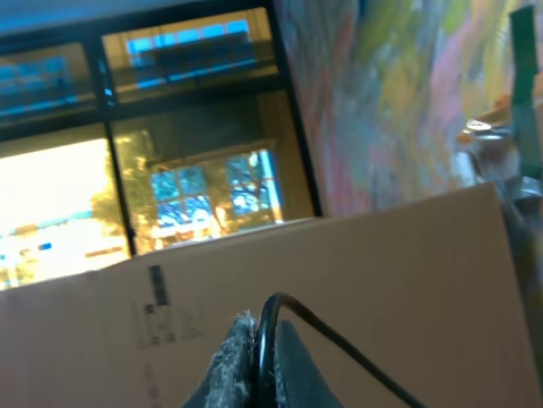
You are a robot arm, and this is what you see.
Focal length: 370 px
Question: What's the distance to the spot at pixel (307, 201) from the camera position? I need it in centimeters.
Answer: 233.2 cm

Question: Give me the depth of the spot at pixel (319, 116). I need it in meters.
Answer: 1.832 m

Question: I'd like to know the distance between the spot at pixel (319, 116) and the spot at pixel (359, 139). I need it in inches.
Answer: 20.3 in

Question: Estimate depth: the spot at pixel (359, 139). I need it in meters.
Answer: 1.364 m

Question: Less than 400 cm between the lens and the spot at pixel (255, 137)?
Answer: Yes

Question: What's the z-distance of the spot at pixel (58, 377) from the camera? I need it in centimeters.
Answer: 55.8 cm

